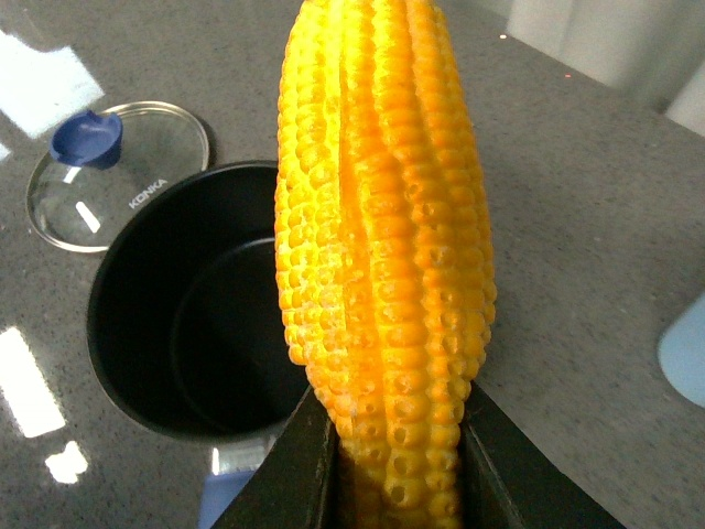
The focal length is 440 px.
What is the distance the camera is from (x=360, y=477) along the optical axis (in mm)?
72

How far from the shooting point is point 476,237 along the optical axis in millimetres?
84

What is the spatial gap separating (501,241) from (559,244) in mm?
41

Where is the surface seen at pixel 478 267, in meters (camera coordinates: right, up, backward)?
(0.024, 0.000, -0.083)

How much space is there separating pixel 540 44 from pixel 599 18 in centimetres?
6.0

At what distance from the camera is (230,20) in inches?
19.42

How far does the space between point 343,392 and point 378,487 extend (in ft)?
0.05

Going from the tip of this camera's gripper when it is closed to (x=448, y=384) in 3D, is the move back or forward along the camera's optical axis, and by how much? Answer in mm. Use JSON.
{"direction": "back", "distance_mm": 26}

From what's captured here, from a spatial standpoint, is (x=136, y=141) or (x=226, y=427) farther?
(x=136, y=141)

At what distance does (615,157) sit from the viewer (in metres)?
0.35

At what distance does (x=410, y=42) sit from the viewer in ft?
0.30

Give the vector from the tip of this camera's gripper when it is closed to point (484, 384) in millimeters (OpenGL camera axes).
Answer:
(77, -51, -181)

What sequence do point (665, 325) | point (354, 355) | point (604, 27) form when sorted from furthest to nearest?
1. point (604, 27)
2. point (665, 325)
3. point (354, 355)

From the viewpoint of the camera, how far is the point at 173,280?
0.31m

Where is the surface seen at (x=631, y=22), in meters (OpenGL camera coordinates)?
(0.232, 0.205, -0.361)

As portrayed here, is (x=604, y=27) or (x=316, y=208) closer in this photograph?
(x=316, y=208)

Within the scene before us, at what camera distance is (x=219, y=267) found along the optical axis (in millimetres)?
333

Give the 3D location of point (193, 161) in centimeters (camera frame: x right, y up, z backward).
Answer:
(-14.3, 9.7, -39.1)

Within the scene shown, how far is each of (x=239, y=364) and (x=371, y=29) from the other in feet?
0.83

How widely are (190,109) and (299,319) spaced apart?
41.0 centimetres

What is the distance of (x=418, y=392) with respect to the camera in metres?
0.07

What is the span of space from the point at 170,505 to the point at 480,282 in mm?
270

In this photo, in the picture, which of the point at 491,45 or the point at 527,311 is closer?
the point at 527,311

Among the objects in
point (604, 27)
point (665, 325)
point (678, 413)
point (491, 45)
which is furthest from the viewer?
point (491, 45)

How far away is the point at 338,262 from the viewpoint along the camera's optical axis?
0.253 feet

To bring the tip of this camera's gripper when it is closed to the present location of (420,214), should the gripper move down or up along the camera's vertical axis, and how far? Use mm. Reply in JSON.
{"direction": "up", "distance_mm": 32}

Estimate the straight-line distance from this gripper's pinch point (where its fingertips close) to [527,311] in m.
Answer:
0.23
